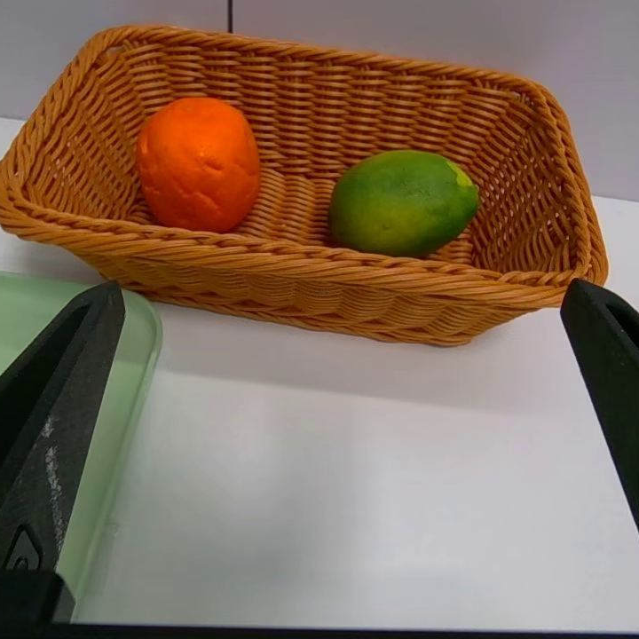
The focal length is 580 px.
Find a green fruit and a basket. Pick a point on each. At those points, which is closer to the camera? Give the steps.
Green fruit: at (406, 198), depth ~ 31.8 cm
Basket: at (335, 105), depth ~ 39.0 cm
Depths: 31.8 < 39.0
Answer: green fruit
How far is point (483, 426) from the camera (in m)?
0.320
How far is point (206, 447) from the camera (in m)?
0.297
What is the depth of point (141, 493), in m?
0.278
